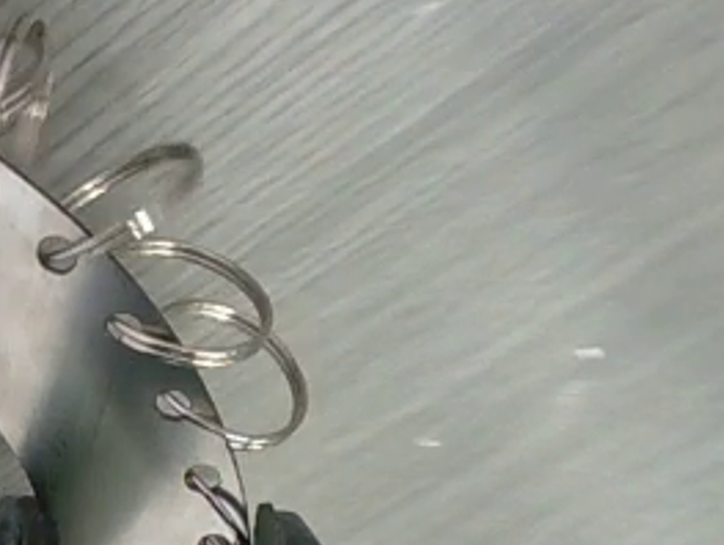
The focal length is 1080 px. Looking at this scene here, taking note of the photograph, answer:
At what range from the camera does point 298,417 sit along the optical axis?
0.20 metres

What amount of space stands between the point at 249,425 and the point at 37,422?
2.91 inches

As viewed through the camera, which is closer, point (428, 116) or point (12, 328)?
point (12, 328)

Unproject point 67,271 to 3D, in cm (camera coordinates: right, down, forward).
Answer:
(-3.3, 0.0, 12.0)

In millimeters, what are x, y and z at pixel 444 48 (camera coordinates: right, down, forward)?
(12, -34, 172)

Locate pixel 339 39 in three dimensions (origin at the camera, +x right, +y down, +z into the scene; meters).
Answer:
(-0.004, -0.034, 0.166)

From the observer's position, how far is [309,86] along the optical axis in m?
0.17

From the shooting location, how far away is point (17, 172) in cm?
11.5

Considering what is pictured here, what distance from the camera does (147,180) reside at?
6.62 inches

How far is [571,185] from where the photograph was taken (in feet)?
0.63

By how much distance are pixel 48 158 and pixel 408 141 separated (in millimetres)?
57

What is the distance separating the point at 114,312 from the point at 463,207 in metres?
0.08

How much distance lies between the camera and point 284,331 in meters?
0.19

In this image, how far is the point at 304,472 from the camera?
0.21m

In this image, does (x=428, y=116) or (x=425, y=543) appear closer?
(x=428, y=116)

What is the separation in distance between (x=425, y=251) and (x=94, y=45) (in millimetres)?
67

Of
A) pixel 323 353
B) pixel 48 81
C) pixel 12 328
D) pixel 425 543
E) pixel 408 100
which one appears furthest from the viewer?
pixel 425 543

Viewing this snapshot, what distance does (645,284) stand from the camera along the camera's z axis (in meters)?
0.21

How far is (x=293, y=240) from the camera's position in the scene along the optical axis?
182 millimetres

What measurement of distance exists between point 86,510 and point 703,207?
12.3cm

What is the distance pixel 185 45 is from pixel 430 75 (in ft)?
0.13

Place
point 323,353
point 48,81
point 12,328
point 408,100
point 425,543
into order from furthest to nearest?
1. point 425,543
2. point 323,353
3. point 408,100
4. point 48,81
5. point 12,328

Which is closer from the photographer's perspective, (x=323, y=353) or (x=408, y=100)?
(x=408, y=100)
